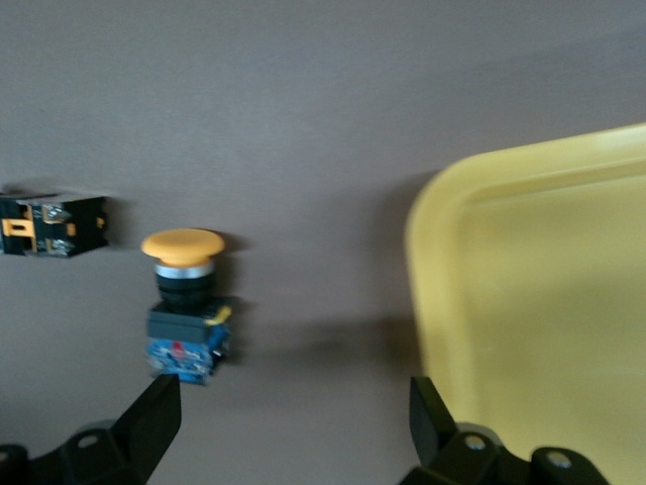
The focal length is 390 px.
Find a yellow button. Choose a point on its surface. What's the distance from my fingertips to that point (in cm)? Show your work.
Where the fingertips would meet: at (299, 386), depth ≈ 16.4 cm
Yellow button: at (178, 248), depth ≈ 19.2 cm
Forward = object depth - fingertip depth = 19.2 - 16.4 = 2.8 cm
Right of the fingertips ≈ -6.2 cm
Down from the fingertips ≈ -5.8 cm
Distance = sqrt(forward^2 + right^2 + down^2) = sqrt(2.8^2 + (-6.2)^2 + (-5.8)^2) = 8.9 cm
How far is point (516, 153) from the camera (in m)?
0.157
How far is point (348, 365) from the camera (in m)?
0.221
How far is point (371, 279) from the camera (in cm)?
20.9
